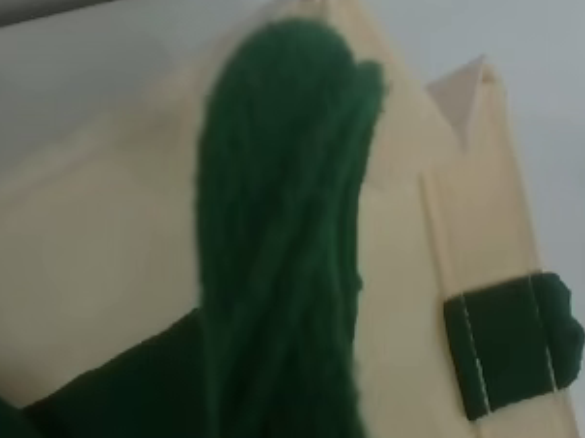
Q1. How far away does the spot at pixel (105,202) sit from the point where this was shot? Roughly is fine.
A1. 47 centimetres.

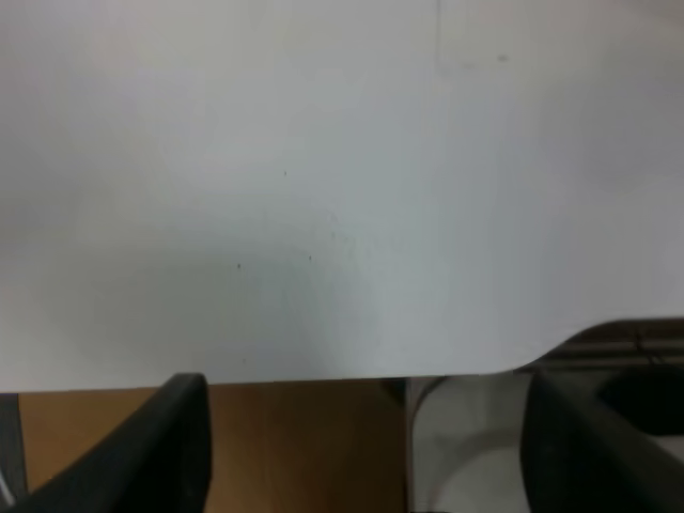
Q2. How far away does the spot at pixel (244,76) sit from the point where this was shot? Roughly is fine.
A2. 30 centimetres.

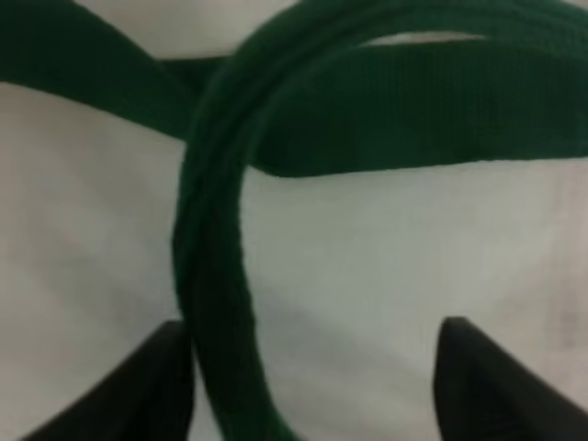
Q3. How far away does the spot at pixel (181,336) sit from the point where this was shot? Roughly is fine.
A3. 11 centimetres.

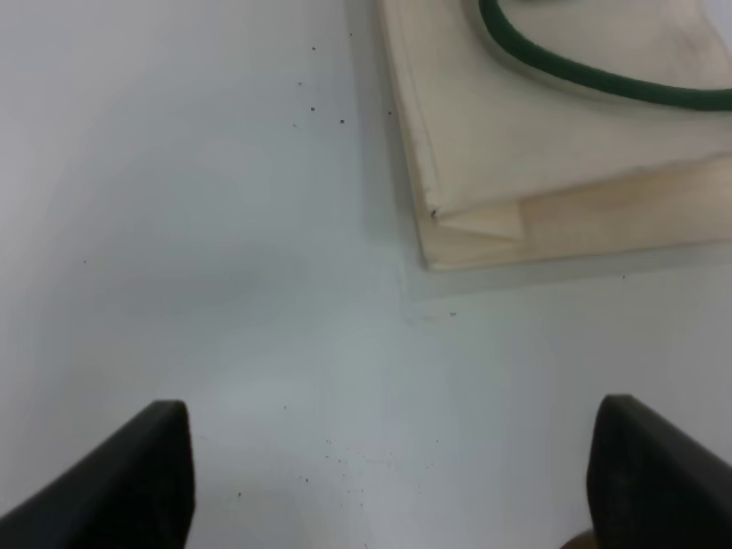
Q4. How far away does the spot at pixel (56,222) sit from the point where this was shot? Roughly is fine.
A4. 42 centimetres.

